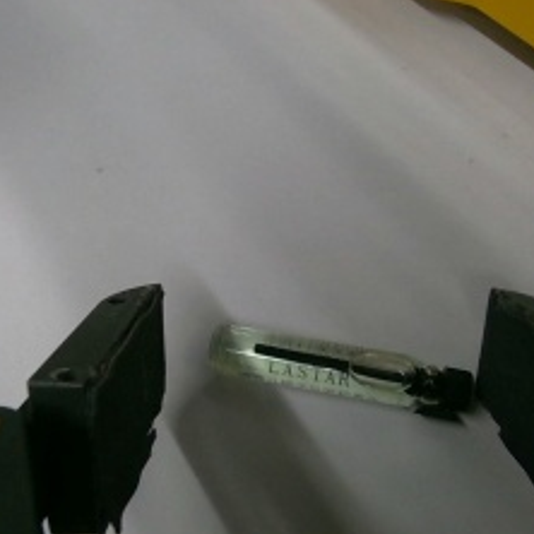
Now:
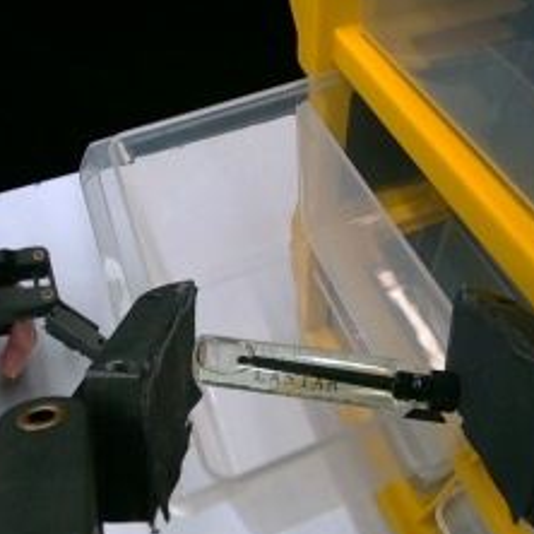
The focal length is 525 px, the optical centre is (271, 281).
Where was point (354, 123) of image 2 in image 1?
out of view
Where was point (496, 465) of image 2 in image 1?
on the gripper
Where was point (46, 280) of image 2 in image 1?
out of view
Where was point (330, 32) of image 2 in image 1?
out of view
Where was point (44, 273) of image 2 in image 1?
out of view
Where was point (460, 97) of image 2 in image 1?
out of view
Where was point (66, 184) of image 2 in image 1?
out of view
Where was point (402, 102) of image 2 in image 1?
out of view
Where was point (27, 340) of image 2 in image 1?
out of view
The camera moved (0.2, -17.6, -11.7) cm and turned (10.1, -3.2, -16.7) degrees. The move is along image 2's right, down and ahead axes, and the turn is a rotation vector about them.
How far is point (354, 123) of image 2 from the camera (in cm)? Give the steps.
Same point in image 1: out of view, so can't triangulate
Estimated depth ≈ 20.0 cm
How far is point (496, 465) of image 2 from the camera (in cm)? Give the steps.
Same point in image 1: it moves with the camera, so can't triangulate
Estimated depth ≈ 8.2 cm
